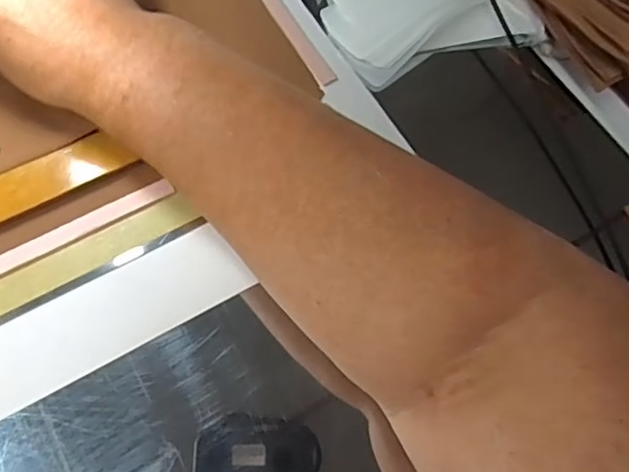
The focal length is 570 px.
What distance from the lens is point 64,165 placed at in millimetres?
282

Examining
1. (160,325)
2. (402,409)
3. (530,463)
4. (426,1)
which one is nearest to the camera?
(530,463)

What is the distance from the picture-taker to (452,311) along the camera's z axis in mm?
222

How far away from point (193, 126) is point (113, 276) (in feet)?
0.290

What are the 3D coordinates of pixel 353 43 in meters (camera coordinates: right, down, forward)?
(0.023, -0.115, 0.341)

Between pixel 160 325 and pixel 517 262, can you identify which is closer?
pixel 517 262

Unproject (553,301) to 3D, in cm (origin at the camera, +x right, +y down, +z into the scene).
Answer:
(8.3, 2.3, 21.5)

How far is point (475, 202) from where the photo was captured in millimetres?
234

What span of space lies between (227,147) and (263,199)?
0.027 meters

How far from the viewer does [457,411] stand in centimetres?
22.4

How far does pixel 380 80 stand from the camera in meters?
0.336

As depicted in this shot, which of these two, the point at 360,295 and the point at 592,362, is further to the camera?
the point at 360,295

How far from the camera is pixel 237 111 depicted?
0.798ft

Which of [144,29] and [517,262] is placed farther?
[144,29]

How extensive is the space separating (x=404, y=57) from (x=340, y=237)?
0.154 meters

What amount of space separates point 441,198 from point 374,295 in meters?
0.047

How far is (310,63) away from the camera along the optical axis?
1.100ft

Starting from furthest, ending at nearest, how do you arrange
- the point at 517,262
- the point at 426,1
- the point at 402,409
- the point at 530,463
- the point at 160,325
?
the point at 426,1
the point at 160,325
the point at 402,409
the point at 517,262
the point at 530,463

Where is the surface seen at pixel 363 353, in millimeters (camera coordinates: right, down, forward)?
(19, 48, 241)

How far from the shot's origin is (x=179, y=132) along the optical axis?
24.6 cm

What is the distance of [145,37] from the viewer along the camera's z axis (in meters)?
0.251

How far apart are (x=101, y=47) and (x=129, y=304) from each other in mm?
122
